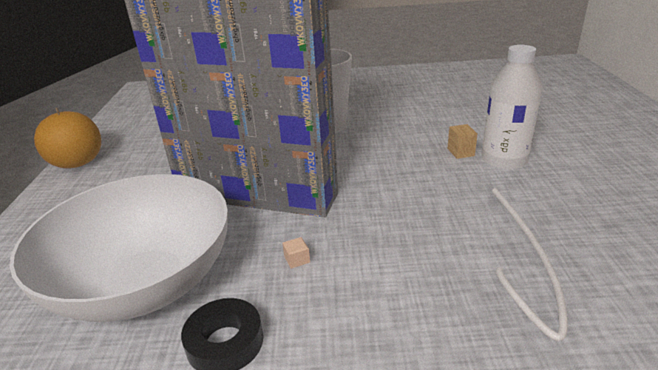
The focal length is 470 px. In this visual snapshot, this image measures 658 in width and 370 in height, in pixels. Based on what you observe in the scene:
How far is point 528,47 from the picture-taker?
557 mm

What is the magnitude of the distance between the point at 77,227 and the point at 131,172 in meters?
0.178

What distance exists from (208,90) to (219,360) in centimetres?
27.1

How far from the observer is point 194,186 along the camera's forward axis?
0.506 metres

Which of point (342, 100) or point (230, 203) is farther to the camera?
point (342, 100)

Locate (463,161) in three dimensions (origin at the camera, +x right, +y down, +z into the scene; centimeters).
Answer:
(17.9, -3.1, 63.1)

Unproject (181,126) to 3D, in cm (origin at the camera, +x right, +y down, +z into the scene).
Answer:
(-16.5, -6.5, 53.2)

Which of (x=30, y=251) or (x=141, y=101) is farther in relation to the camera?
(x=141, y=101)

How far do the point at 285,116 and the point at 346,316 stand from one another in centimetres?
20.7

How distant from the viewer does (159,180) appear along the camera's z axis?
0.517 meters

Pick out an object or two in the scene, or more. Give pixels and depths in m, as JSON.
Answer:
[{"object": "bowl", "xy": [122, 247], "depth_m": 0.504}, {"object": "block", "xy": [296, 252], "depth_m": 0.463}]

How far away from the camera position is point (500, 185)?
578mm

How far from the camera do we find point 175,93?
0.510 metres

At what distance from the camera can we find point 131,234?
513 mm

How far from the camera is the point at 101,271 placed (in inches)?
18.74

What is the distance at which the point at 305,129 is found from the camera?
0.487 metres

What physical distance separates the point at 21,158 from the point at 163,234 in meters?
2.217

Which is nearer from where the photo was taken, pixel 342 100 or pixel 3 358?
pixel 3 358
